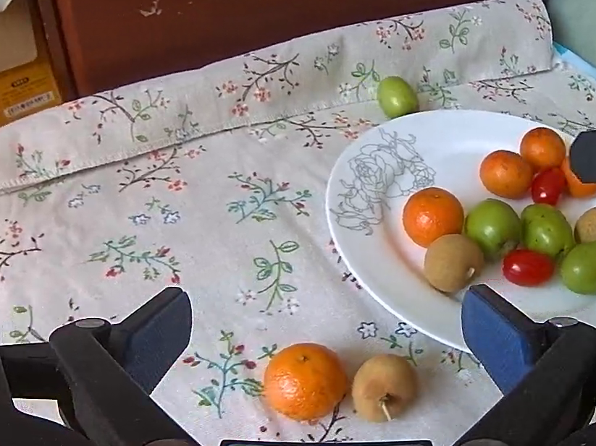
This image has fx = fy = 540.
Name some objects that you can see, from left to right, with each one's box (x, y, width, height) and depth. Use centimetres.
red cherry tomato: [503, 249, 52, 37], 25.4 cm
red cherry tomato: [531, 168, 36, 38], 30.2 cm

